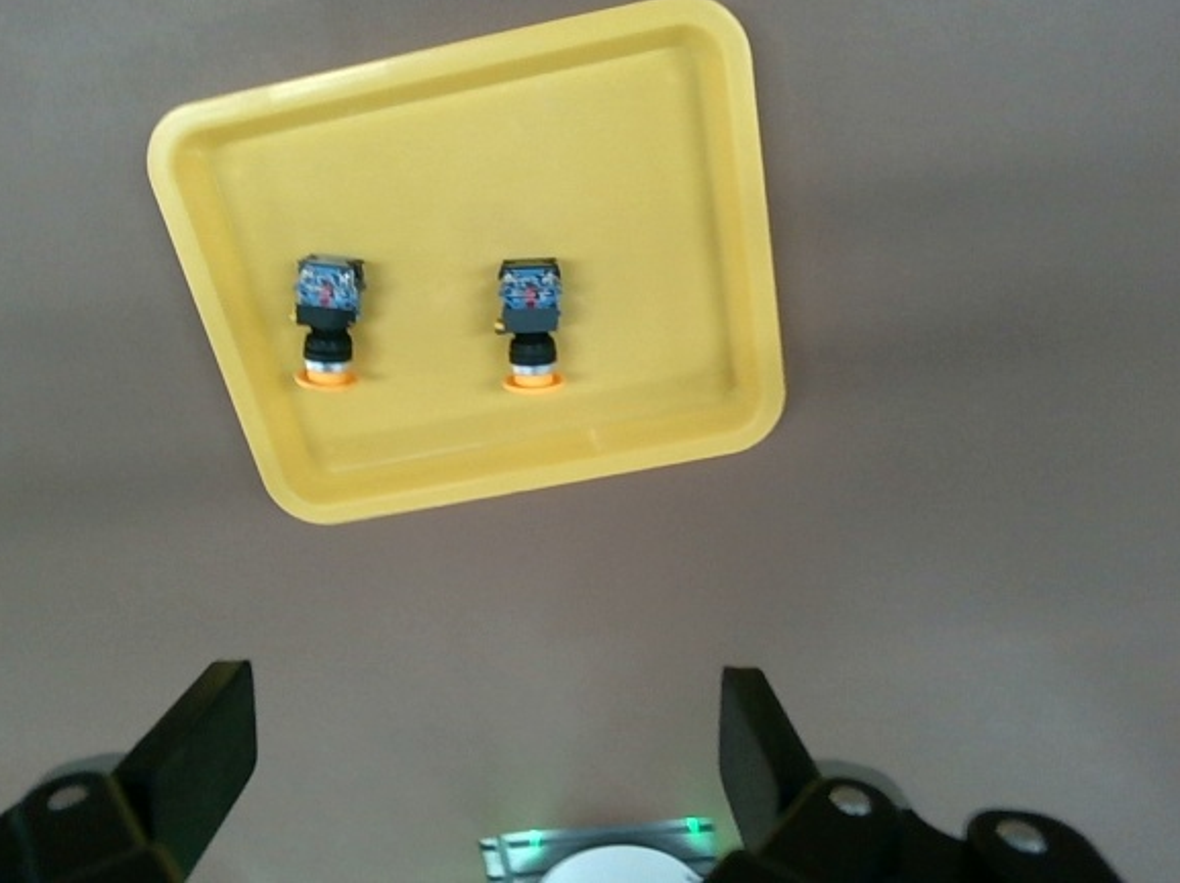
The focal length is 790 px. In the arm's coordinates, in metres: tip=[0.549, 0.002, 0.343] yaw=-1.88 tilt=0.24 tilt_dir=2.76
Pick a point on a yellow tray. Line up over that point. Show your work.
Yellow tray: pixel (587, 142)
Spot straight below the gripper: (533, 311)
Gap right in the image ≈ 0.031 m
Gap up in the image ≈ 0.093 m
Image right, in the arm's axes = (cos(yaw), sin(yaw)) = (cos(-1.88), sin(-1.88)) = (-0.304, -0.953)
Image up, in the arm's axes = (-sin(yaw), cos(yaw)) = (0.953, -0.304)
Move = gap right × image right + gap up × image up = 0.031 × (-0.304, -0.953) + 0.093 × (0.953, -0.304) = (0.079, -0.058) m
New position = tip + move = (0.549, 0.002) + (0.079, -0.058) = (0.628, -0.056) m
Distance to move = √(0.079² + (-0.058)²) = 0.098 m
Already lined up (within 0.02 m)? 0.098 ≥ 0.02, so no
